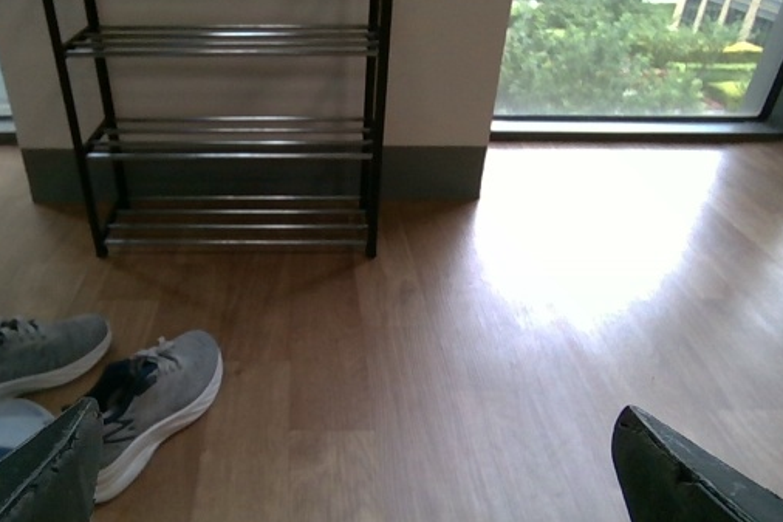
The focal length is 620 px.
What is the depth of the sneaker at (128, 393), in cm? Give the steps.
Real size ≈ 10.4 cm
Opposite edges: (105, 369), (170, 436)
Size in the image = √((170 − 105)² + (436 − 369)²) = 93 px
Distance = focal length × real size / size in the image = 620 × 10.4 / 93 = 69.3 cm
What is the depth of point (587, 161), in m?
1.520
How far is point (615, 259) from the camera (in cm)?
111.9
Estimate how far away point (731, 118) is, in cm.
159.2
